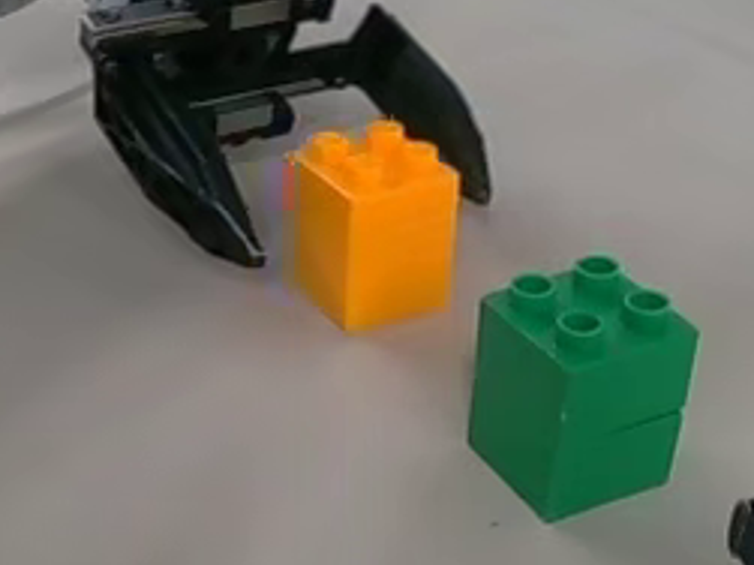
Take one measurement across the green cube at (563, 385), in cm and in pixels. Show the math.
True size ≈ 4.2 cm
Edges: (477, 377), (686, 398)
Size in the image = √((686 - 477)² + (398 - 377)²) = 210 px
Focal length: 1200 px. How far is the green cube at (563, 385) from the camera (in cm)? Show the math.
Distance from the camera = focal length · true size / size in the image = 1200 · 4.2 / 210 = 24.0 cm
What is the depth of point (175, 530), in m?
0.243
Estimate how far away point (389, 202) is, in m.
0.282
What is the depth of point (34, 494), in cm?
25.3
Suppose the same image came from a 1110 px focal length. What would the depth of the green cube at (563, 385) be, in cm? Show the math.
Distance from the camera = focal length · true size / size in the image = 1110 · 4.2 / 210 = 22.2 cm
